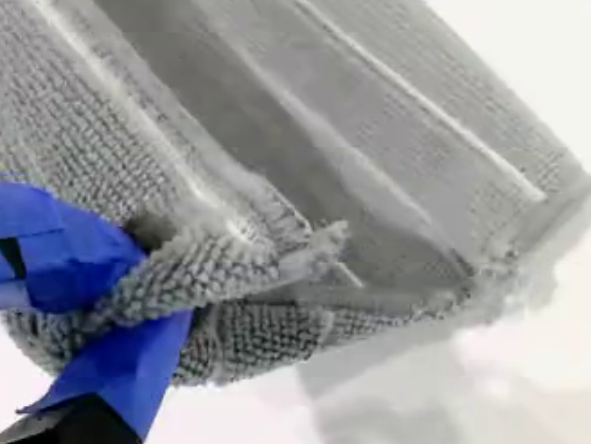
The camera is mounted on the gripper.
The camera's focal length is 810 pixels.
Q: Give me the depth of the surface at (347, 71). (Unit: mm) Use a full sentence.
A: From the viewpoint of this photo, the surface at (347, 71) is 199 millimeters away.
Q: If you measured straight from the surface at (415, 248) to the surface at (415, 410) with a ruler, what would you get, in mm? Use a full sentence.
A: The segment joining the surface at (415, 248) and the surface at (415, 410) has a length of 55 millimeters.
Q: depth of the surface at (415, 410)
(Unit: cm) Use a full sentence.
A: The distance from the camera to the surface at (415, 410) is 22.5 centimeters.
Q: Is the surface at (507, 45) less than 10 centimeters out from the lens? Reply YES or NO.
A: NO.
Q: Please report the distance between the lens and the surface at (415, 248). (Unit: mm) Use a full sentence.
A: Seen from the camera, the surface at (415, 248) lies at a depth of 195 millimeters.
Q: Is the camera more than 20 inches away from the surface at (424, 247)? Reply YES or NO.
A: NO.
